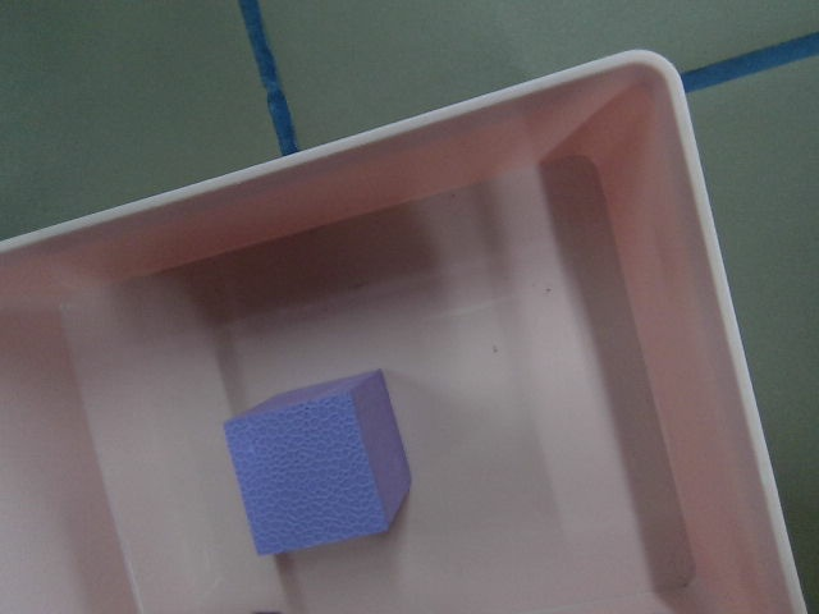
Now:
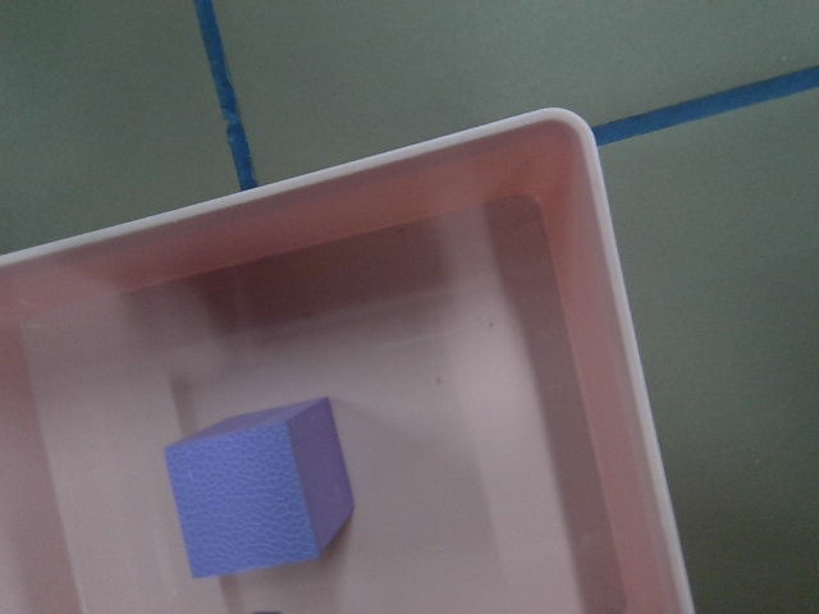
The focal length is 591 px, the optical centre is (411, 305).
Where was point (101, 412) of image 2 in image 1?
[147, 392]
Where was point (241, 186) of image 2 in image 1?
[282, 153]
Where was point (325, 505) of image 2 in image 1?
[388, 478]
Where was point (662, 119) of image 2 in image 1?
[722, 72]
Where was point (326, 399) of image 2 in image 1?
[380, 372]
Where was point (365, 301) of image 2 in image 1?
[416, 270]
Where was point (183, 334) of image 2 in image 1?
[229, 310]
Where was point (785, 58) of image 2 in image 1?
out of view
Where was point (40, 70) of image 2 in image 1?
[70, 43]
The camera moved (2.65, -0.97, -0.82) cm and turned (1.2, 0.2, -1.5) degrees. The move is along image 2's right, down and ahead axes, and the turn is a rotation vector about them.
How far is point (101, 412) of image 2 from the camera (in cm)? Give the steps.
In image 1: (147, 392)
Lens distortion: small
With the camera's turn undone = (147, 392) rotated by (-1.2, -0.2, 1.5) degrees = (141, 398)
Disparity in x = 141 - 101 = 40 px
Pixels from centre = 141 - 411 = -270 px
Depth = (focal length * move right - pixels from centre * move ahead) / disparity = (591 * 2.65 - (-270) * (-0.82)) / 40 = (1566.15 - 221.4) / 40 = 1344.75 / 40 = 33.6 cm
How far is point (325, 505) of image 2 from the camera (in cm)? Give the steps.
In image 1: (388, 478)
Lens distortion: small
With the camera's turn undone = (388, 478) rotated by (-1.2, -0.2, 1.5) degrees = (381, 491)
Disparity in x = 381 - 325 = 56 px
Pixels from centre = 381 - 411 = -30 px
Depth = (focal length * move right - pixels from centre * move ahead) / disparity = (591 * 2.65 - (-30) * (-0.82)) / 56 = (1566.15 - 24.6) / 56 = 1541.55 / 56 = 27.5 cm
